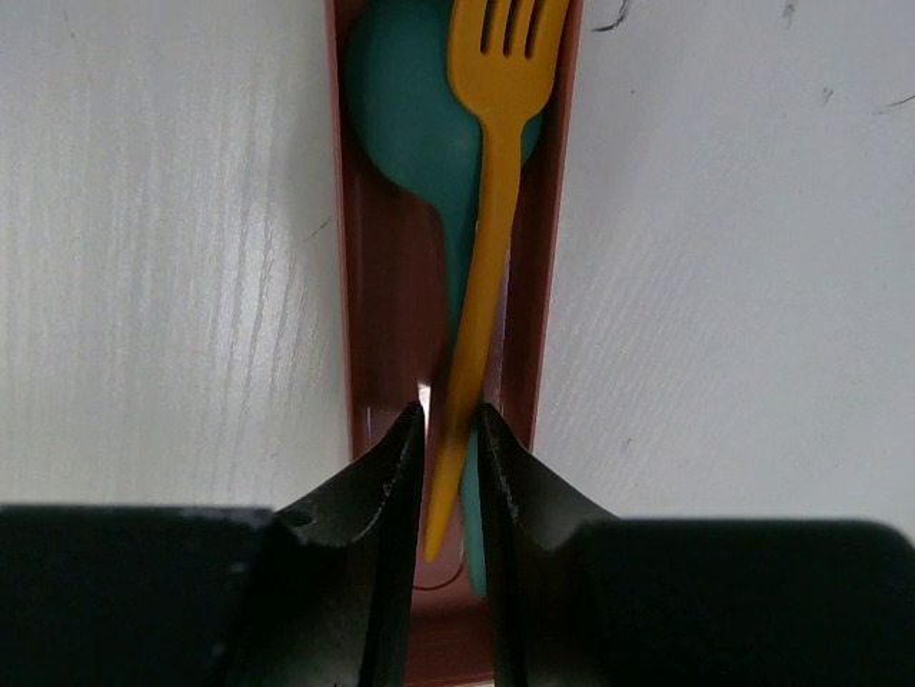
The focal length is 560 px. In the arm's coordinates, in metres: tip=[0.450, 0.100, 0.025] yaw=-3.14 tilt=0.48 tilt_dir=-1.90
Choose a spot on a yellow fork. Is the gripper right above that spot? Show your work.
Yellow fork: pixel (503, 42)
Where the gripper would land: (449, 410)
Offset right in the picture ≈ 0.008 m
Offset up in the picture ≈ 0.086 m
Picture right, in the arm's axes = (cos(yaw), sin(yaw)) = (cos(-3.14), sin(-3.14)) = (-1.000, -0.002)
Picture up, in the arm's axes = (-sin(yaw), cos(yaw)) = (0.002, -1.000)
Move = offset right · picture right + offset up · picture up = 0.008 · (-1.000, -0.002) + 0.086 · (0.002, -1.000) = (-0.008, -0.086) m
Goal = tip + move = (0.450, 0.100) + (-0.008, -0.086) = (0.442, 0.014) m
Distance to move = √((-0.008)² + (-0.086)²) = 0.086 m
Lined up (within 0.02 m)? 0.086 ≥ 0.02, so no
